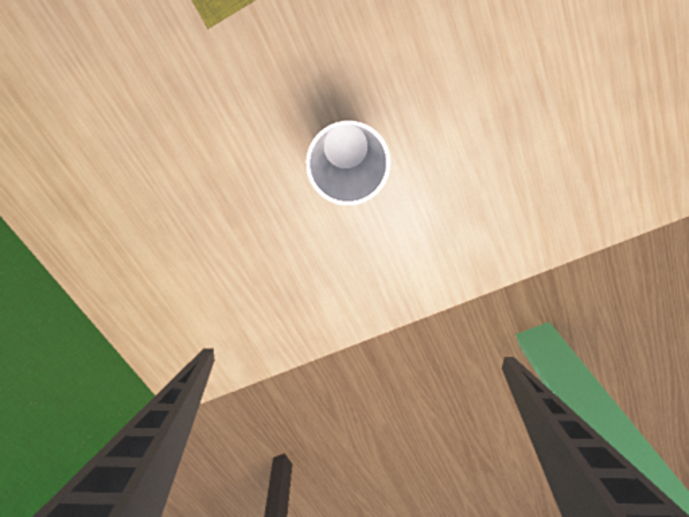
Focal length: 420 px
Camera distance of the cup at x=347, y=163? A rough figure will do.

The distance from the camera to the cup at x=347, y=163 is 0.51 m.

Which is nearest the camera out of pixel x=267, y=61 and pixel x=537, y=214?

Weighing pixel x=267, y=61 against pixel x=537, y=214 for camera distance, the nearer is pixel x=267, y=61.

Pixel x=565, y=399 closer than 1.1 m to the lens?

No.

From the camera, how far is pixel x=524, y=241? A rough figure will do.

Pixel x=524, y=241 is at a depth of 0.57 m.

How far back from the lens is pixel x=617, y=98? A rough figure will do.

From the viewpoint of this photo, pixel x=617, y=98 is 0.49 m away.

